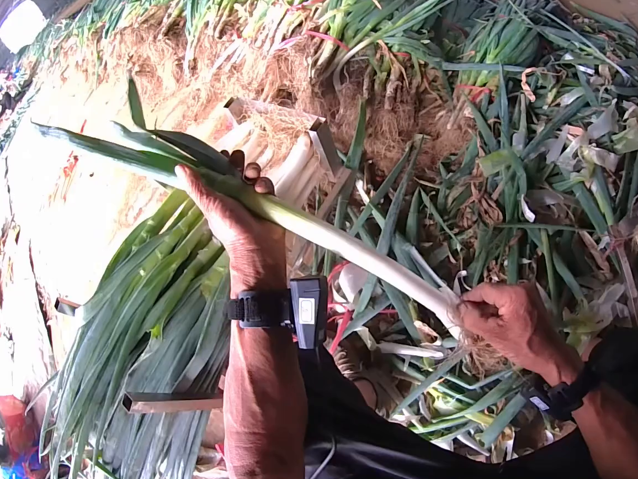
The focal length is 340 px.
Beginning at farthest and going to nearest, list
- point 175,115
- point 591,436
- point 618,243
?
point 175,115 > point 618,243 > point 591,436

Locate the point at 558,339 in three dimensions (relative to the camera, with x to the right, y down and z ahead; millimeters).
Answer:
(231, 98, 259)

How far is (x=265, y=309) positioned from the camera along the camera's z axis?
1.061 ft

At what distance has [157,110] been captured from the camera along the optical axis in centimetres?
151.2

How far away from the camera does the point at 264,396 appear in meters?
0.298

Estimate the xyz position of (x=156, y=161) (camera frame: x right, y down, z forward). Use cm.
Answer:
(-20.7, -9.8, 38.4)

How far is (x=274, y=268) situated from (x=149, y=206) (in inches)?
45.12

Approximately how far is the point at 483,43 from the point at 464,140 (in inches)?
16.61

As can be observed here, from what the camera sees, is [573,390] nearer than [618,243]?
Yes

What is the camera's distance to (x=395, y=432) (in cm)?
41.5

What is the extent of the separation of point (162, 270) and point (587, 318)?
0.881m

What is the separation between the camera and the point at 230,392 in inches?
12.16

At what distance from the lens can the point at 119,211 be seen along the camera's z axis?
1.343 meters

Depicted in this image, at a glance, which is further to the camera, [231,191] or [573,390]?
[231,191]

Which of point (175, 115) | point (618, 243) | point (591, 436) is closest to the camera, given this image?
point (591, 436)

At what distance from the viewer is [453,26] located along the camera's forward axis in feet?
3.309

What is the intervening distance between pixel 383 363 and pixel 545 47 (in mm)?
1260

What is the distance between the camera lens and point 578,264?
63.3 cm

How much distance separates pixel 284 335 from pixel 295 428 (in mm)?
98

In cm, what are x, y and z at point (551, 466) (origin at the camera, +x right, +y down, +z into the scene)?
(29.9, 31.2, 30.0)

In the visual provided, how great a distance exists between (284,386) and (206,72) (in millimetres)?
1400

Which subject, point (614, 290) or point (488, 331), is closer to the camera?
point (488, 331)

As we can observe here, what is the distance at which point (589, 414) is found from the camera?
216mm
